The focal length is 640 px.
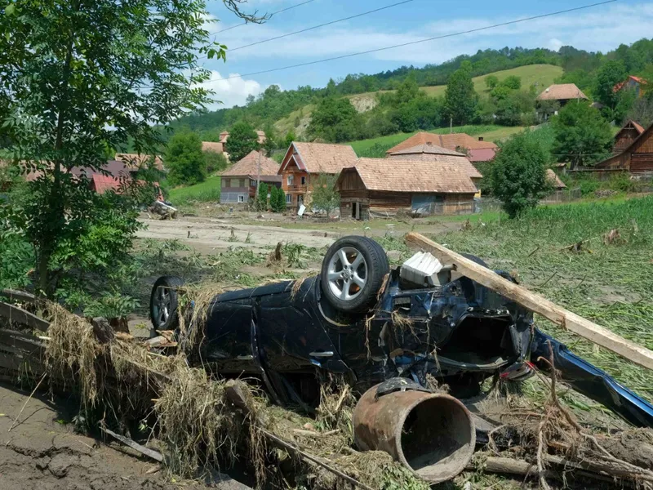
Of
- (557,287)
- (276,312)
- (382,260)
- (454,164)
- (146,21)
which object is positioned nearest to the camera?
(382,260)

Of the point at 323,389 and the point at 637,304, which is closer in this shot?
the point at 323,389

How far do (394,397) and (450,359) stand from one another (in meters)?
0.82

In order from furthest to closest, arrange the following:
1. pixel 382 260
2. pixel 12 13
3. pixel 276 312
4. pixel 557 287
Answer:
1. pixel 557 287
2. pixel 12 13
3. pixel 276 312
4. pixel 382 260

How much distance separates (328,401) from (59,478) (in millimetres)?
2626

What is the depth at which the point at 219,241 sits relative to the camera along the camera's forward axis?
29062mm

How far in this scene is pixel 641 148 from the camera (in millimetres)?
70812

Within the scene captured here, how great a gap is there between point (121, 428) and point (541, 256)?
56.6 ft

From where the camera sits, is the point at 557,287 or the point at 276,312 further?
the point at 557,287

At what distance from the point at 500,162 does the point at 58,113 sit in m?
41.6

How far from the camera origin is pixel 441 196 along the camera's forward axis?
6212 cm

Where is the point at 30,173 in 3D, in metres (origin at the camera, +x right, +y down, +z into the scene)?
(-4.99, -1.20, 10.87)

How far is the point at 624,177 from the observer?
6606 cm

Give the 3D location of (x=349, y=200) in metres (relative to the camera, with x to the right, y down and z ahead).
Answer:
(2.20, -4.20, 60.94)

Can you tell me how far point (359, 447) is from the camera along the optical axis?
193 inches

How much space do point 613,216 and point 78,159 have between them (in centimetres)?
3034

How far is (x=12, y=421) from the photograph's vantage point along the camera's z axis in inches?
289

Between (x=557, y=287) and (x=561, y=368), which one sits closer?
(x=561, y=368)

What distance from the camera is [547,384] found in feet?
16.7

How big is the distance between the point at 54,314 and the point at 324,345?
346cm

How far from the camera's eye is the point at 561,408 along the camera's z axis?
489 centimetres

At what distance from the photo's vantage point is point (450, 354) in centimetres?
573

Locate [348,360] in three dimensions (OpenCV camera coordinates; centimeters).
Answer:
(19, 100, 556)
